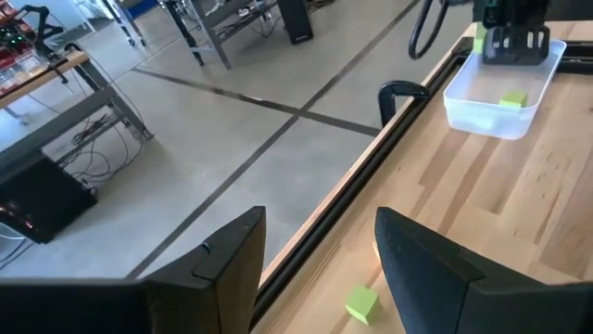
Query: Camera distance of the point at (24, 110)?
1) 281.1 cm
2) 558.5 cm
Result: 1)
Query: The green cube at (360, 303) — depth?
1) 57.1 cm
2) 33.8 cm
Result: 2)
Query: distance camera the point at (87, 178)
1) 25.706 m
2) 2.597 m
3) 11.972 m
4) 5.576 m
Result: 2)
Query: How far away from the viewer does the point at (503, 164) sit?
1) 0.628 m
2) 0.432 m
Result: 2)
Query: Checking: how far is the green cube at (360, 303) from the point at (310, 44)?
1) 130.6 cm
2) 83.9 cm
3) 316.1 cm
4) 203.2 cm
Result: 3)
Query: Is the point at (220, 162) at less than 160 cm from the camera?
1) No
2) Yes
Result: 1)
